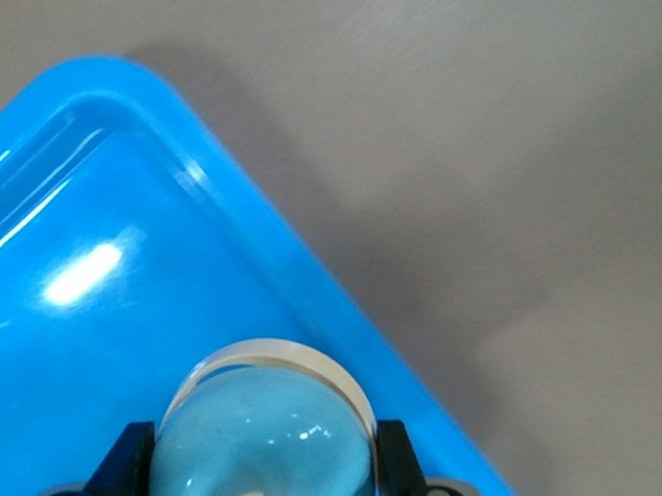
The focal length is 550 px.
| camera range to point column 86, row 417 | 230 mm. |
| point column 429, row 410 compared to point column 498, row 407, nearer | Point column 429, row 410. |
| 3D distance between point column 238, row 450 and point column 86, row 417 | 140 mm. |
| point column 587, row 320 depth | 225 mm. |
